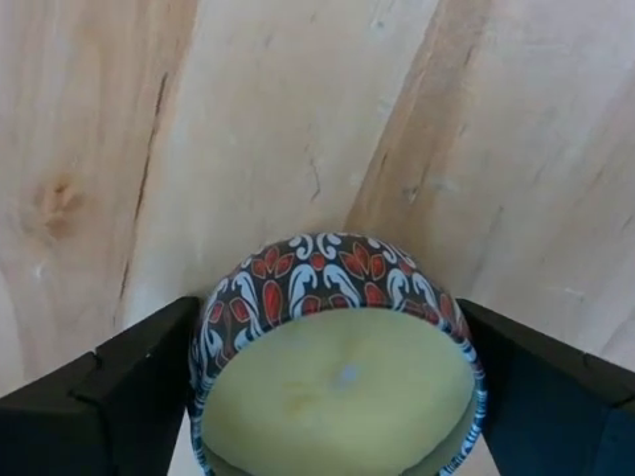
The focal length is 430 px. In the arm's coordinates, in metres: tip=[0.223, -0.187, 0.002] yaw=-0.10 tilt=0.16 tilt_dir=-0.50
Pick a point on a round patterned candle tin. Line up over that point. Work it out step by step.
Round patterned candle tin: at (335, 377)
Going straight down, the gripper lands at: (324, 316)
Gap right in the image ≈ -0.002 m
Gap up in the image ≈ -0.003 m
Image right, in the arm's axes = (cos(yaw), sin(yaw)) = (cos(-0.10), sin(-0.10)) = (0.995, -0.100)
Image up, in the arm's axes = (-sin(yaw), cos(yaw)) = (0.100, 0.995)
Move = gap right · image right + gap up · image up = -0.002 · (0.995, -0.100) + (-0.003) · (0.100, 0.995) = (-0.002, -0.003) m
New position = tip + move = (0.223, -0.187) + (-0.002, -0.003) = (0.221, -0.190) m
Distance to move = √((-0.002)² + (-0.003)²) = 0.004 m
Lined up already (within 0.02 m)? 0.004 < 0.02, so yes
